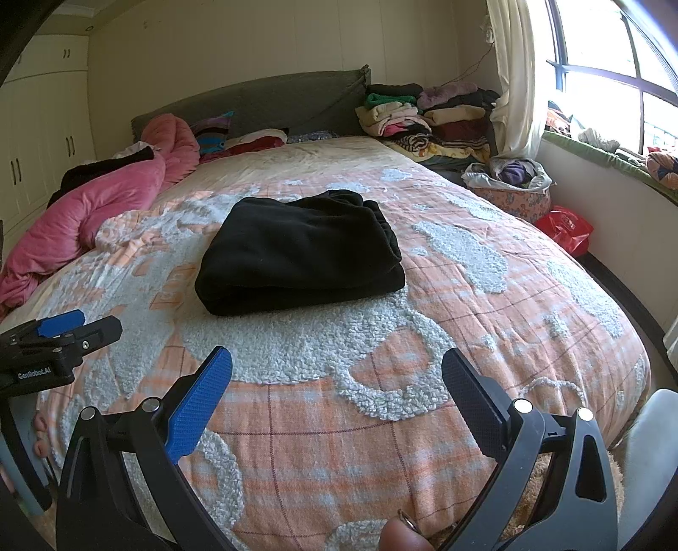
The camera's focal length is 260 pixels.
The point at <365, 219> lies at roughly 233 mm from the camera.
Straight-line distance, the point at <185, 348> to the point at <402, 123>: 1688 mm.
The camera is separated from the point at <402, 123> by 1408 mm.
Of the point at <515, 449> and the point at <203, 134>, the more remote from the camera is the point at <203, 134>.
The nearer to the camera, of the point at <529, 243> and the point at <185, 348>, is the point at <185, 348>.
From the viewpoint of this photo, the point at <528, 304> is 217 mm away.
